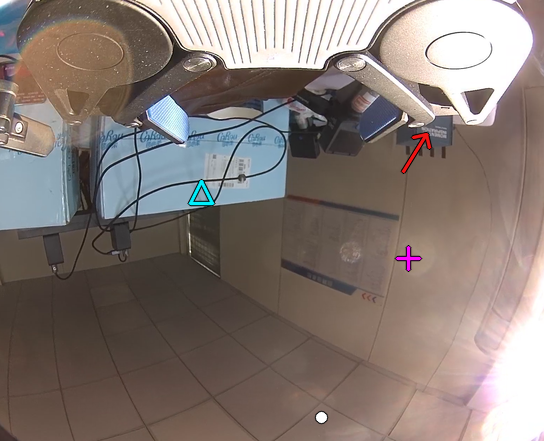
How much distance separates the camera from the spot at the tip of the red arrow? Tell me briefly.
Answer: Approximately 0.54 metres.
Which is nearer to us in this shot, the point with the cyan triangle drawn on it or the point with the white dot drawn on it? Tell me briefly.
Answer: The closer one is the point with the cyan triangle drawn on it.
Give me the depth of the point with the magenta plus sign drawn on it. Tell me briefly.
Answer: 1.75 metres, roughly.
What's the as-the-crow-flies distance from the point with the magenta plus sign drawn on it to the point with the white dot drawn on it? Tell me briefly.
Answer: Roughly 1.37 metres.
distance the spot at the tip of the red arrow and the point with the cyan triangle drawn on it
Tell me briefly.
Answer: Straight line: 0.55 metres.
